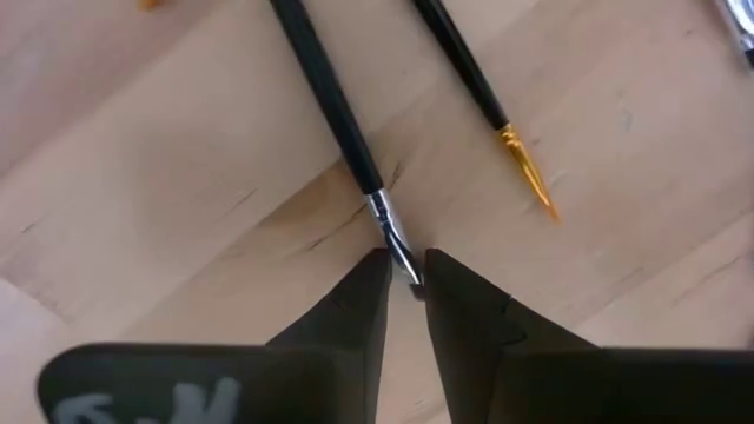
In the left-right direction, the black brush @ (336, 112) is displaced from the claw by 0.8in left.
